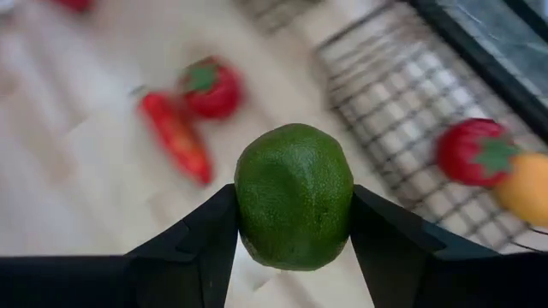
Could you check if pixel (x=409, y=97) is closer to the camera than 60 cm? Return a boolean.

true

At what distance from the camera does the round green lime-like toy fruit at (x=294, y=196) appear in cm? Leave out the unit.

8.4

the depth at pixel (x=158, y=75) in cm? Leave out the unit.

34.8

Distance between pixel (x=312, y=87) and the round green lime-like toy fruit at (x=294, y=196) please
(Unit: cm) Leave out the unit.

27.4

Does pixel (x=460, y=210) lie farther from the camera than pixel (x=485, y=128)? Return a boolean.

true

